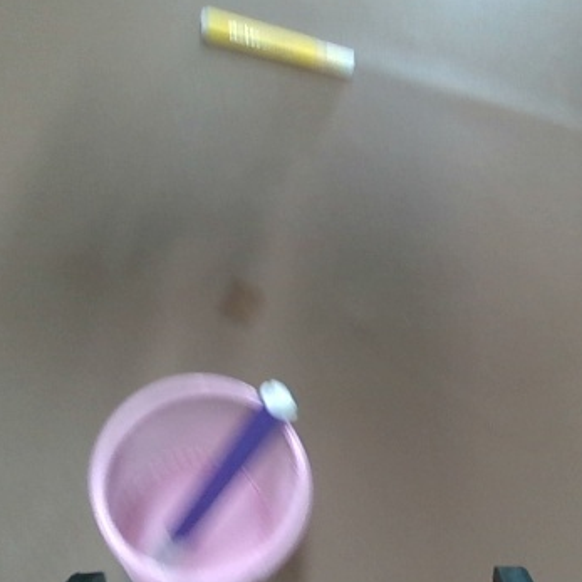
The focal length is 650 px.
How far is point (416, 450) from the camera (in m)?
0.42
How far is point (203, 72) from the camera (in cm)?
52.2
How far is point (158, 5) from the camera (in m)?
0.55
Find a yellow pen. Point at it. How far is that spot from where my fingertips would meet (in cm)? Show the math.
Where the fingertips would meet: at (303, 581), depth ≈ 16.4 cm
Yellow pen: at (228, 31), depth ≈ 54.1 cm
Forward = object depth − fingertip depth = 54.1 − 16.4 = 37.7 cm
Right of the fingertips ≈ -8.6 cm
Down from the fingertips ≈ -31.8 cm
Straight-line distance = √(forward² + right² + down²) = √(37.7² + (-8.6)² + (-31.8)²) = 50.1 cm
